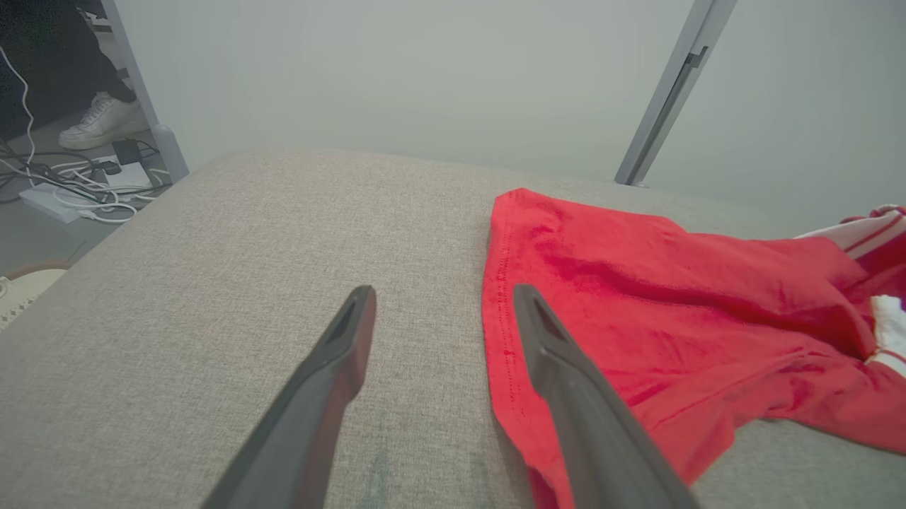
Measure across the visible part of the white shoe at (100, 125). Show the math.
True span ≈ 13.7 cm
Opposite edges: (92, 101), (106, 143)
Apparent span = √((106 − 92)² + (143 − 101)²) = 44 px
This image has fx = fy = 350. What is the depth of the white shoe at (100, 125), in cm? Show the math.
Depth = focal length × true span ÷ apparent span = 350 × 13.7 ÷ 44 = 109.0 cm
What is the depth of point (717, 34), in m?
0.546
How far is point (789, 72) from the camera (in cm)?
56.9
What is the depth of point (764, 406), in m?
0.180
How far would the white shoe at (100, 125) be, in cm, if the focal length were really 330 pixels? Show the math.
Depth = focal length × true span ÷ apparent span = 330 × 13.7 ÷ 44 = 102.8 cm
